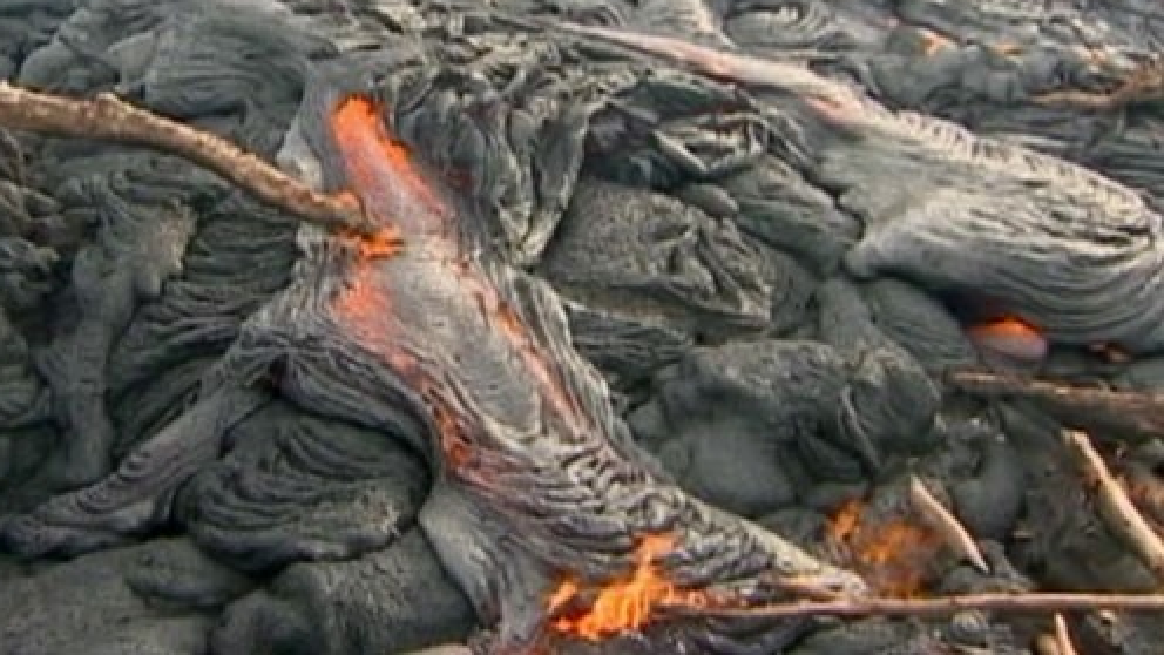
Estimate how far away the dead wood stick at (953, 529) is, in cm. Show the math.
Endpoints: (907, 481), (988, 572)
True size ≈ 38.3 cm
Size in the image = √((988 − 907)² + (572 − 481)²) = 122 px
Focal length ≈ 1770 px
Distance = focal length × true size / size in the image = 1770 × 38.3 / 122 = 555.7 cm
